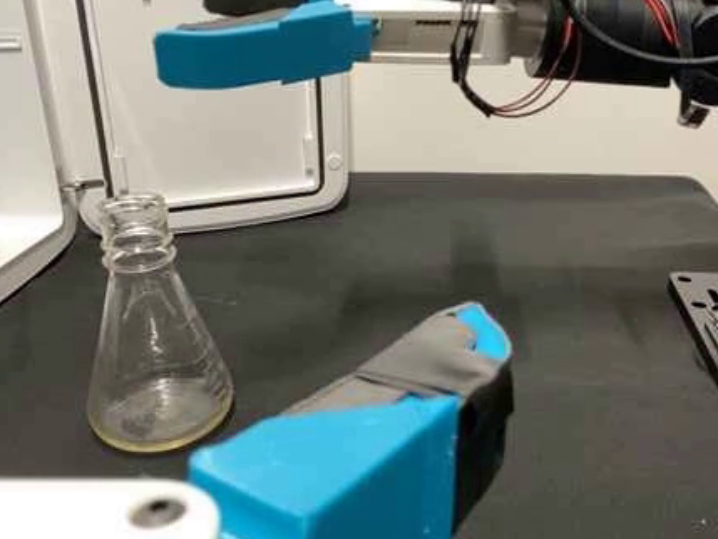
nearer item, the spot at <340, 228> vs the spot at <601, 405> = The spot at <601, 405>
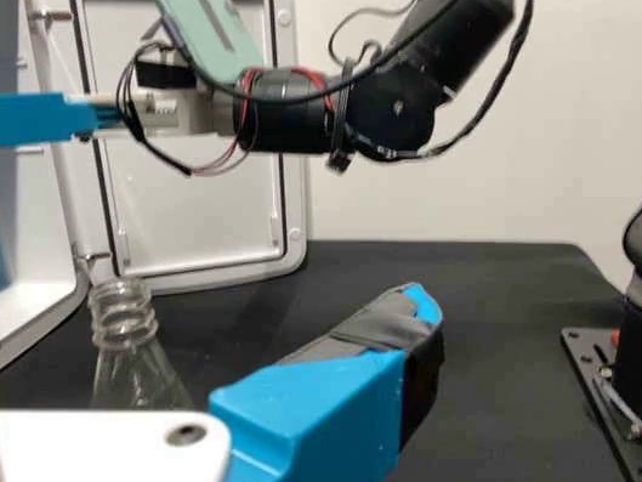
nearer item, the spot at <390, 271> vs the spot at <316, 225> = The spot at <390, 271>
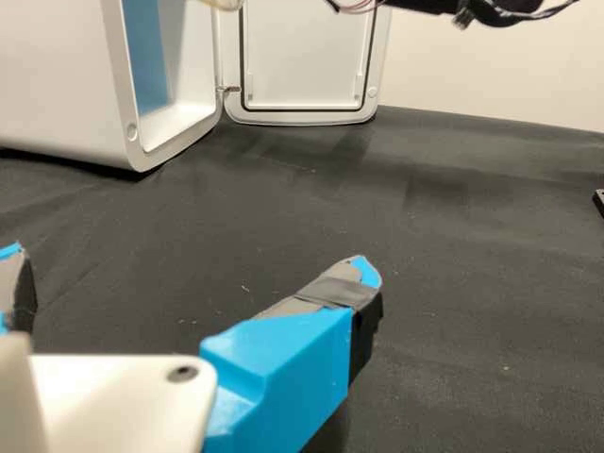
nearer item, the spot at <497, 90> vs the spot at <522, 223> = The spot at <522, 223>
